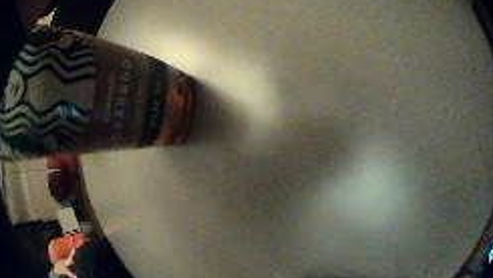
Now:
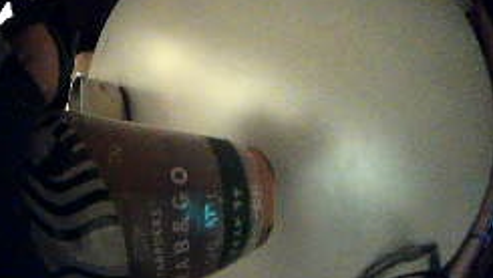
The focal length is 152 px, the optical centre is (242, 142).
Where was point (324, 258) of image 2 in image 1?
[247, 255]
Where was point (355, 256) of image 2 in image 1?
[289, 264]
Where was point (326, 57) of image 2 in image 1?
[223, 7]
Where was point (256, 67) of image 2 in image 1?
[167, 38]
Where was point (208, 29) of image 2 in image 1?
[147, 17]
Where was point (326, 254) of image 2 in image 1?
[248, 251]
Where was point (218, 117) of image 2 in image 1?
hidden
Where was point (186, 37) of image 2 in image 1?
[135, 27]
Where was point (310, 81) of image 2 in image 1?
[205, 36]
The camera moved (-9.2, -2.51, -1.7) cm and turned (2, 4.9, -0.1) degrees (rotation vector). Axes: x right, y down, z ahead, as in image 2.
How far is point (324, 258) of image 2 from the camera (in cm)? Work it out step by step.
In image 1: (247, 255)
Lens distortion: too large to triangulate
Estimated depth ≈ 12.1 cm
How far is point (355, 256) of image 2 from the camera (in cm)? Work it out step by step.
In image 1: (289, 264)
Lens distortion: too large to triangulate
Estimated depth ≈ 11.0 cm
